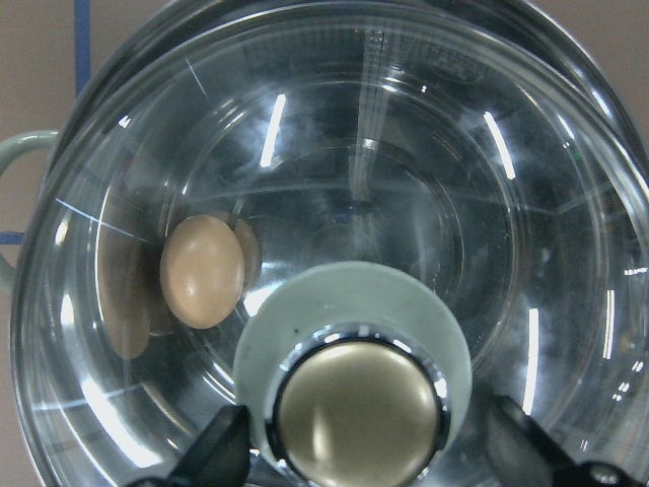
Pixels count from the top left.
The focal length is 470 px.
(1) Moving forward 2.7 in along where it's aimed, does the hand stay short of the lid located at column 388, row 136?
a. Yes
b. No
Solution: a.
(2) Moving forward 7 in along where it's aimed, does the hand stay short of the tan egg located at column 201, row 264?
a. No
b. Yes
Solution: a.
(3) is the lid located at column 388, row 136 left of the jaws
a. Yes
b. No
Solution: b.
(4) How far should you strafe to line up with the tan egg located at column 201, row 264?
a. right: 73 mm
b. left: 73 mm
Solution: b.
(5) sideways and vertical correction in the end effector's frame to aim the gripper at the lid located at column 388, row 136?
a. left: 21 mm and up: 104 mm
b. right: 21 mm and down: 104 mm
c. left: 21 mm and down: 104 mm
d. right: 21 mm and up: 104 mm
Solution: d.
